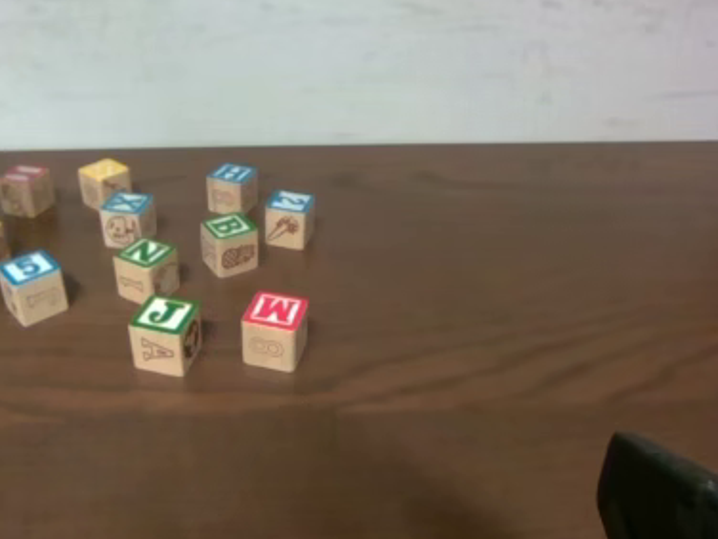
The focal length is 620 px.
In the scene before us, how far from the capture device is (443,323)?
0.39 meters

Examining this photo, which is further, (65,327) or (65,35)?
(65,35)

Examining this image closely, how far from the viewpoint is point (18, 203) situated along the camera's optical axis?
45.0cm

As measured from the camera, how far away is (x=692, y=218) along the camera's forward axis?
53.4 cm

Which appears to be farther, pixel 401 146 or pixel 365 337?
pixel 401 146

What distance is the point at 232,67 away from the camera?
1.853 ft

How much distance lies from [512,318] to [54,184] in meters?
0.39

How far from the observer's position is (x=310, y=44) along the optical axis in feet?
1.86

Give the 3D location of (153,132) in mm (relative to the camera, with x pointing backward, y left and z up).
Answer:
(-581, 199, 133)

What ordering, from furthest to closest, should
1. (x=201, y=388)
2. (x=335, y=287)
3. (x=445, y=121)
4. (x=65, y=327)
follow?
(x=445, y=121)
(x=335, y=287)
(x=65, y=327)
(x=201, y=388)

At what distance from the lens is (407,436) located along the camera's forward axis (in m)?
0.31

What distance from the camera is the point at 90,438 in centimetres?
28.7

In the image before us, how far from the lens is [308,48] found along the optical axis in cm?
57.0

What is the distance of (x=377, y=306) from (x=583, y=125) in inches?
14.99

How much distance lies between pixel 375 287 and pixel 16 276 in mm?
224

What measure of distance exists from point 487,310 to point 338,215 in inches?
5.93

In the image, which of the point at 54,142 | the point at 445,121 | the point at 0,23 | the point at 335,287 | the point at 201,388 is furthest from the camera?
the point at 445,121

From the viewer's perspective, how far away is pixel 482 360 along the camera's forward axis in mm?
363

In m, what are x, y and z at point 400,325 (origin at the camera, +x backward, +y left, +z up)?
(-0.384, -0.024, -0.034)

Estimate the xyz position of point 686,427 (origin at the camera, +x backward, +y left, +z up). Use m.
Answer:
(-0.334, -0.163, -0.079)

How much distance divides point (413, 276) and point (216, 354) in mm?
151

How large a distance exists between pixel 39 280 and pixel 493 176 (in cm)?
39.7

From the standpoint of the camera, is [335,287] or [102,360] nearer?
[102,360]
